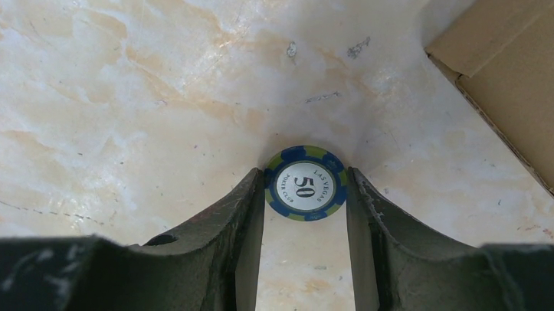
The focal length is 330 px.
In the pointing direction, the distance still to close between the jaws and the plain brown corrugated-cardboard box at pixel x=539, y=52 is 2.4cm.
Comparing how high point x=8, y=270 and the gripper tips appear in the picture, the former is lower.
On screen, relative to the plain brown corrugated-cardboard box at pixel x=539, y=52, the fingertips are lower.
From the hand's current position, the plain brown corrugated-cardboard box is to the right.
